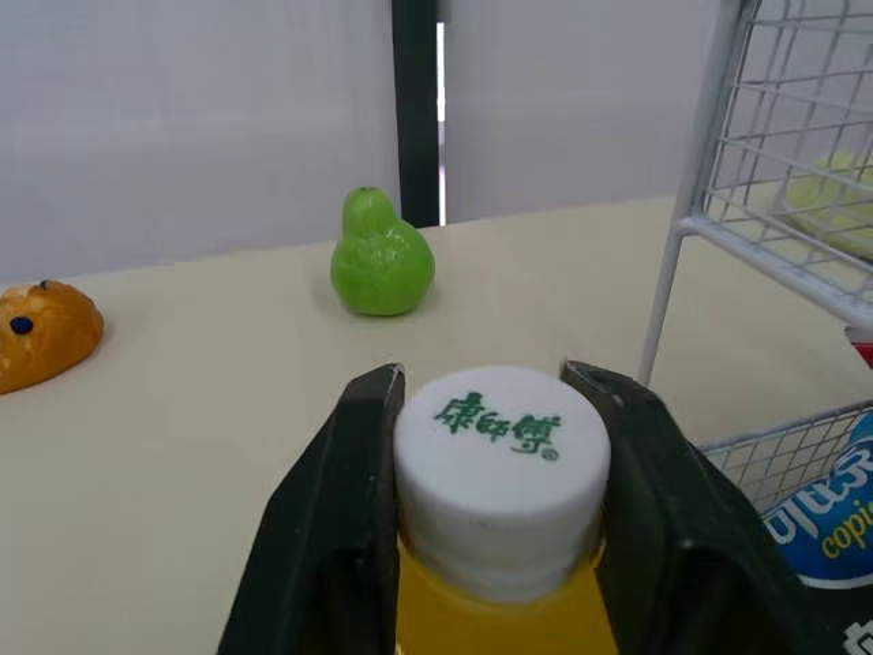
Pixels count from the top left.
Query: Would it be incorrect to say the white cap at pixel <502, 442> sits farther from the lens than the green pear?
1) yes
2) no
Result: 1
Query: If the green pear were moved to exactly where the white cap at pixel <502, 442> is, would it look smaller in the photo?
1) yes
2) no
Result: 2
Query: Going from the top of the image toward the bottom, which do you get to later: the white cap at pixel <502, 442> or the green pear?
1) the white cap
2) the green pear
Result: 1
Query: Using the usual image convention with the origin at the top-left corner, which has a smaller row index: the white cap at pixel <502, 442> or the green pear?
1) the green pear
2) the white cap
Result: 1
